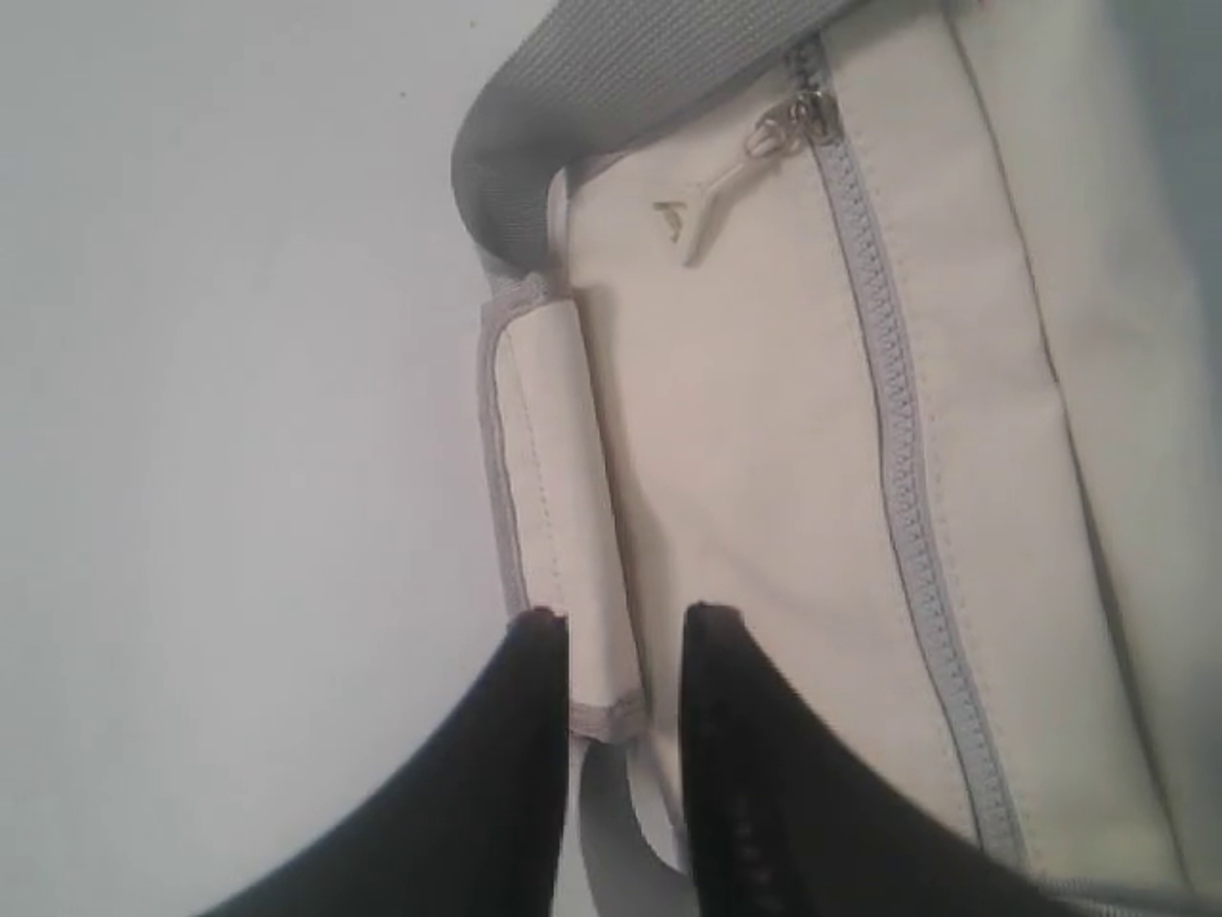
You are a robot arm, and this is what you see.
[request] Check whether the cream handle wrap measures more than 7 centimetres from side to side. Write 1 for yes and 0 for no.
[reply] 0
[request] The bag is how far from the camera?
[reply] 23.5 centimetres
[request] distance from the bag at (764, 423) to the cream handle wrap at (556, 480)?
[reply] 5.9 centimetres
[request] Guess how far the cream handle wrap is from the lens.
[reply] 25.5 centimetres
